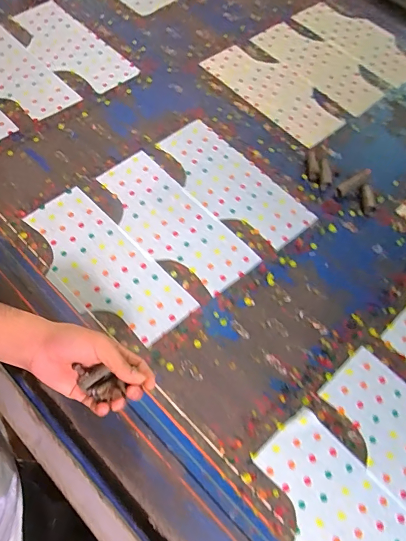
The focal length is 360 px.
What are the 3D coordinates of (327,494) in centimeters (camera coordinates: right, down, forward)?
(16.4, 29.9, 44.9)

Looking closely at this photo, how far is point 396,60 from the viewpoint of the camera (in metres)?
1.025

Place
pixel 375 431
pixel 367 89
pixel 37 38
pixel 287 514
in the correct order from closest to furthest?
pixel 287 514 < pixel 375 431 < pixel 37 38 < pixel 367 89

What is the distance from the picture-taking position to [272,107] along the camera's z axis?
2.895 feet

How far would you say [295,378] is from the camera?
1.766 ft

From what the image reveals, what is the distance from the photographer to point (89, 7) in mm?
947

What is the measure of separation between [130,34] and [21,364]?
80.9 cm

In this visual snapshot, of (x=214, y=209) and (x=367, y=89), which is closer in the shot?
(x=214, y=209)

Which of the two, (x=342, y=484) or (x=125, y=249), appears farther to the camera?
(x=125, y=249)

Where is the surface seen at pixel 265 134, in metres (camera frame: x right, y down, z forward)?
(0.111, -0.248, 0.831)

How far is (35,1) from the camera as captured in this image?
0.930 m

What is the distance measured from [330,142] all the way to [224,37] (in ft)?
1.196

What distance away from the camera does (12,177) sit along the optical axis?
649mm

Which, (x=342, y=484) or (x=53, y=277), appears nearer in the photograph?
(x=342, y=484)

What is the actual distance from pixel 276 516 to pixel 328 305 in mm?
337

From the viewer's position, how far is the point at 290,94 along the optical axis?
3.007ft

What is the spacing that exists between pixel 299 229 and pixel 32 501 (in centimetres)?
63.5

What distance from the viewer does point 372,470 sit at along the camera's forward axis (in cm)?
48.2

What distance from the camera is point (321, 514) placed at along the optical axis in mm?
432

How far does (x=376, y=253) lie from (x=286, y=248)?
0.510 ft

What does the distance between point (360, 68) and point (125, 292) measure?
75.9 centimetres

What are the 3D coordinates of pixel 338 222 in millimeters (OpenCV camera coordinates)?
(232, -68, 732)

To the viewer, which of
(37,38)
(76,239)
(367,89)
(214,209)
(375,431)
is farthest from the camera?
(367,89)
